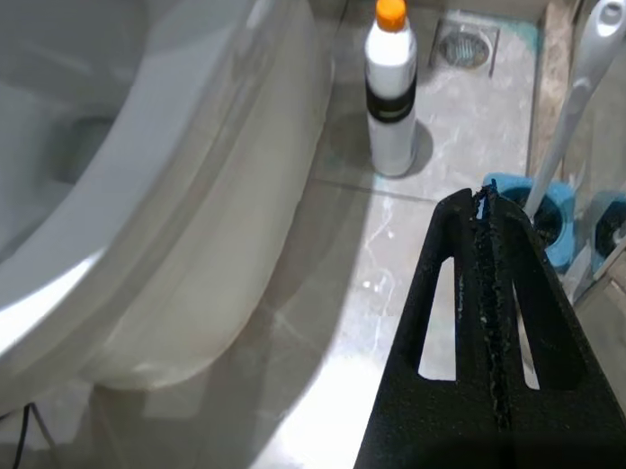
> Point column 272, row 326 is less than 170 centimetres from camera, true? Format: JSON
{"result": true}
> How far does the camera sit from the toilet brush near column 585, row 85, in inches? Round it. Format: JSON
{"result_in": 16}
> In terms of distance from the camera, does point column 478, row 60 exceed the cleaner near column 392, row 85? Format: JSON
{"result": true}
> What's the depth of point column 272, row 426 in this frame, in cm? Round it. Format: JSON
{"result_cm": 70}
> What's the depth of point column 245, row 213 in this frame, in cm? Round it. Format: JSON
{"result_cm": 68}
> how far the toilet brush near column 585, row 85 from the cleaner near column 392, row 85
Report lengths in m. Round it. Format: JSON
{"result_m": 0.28}
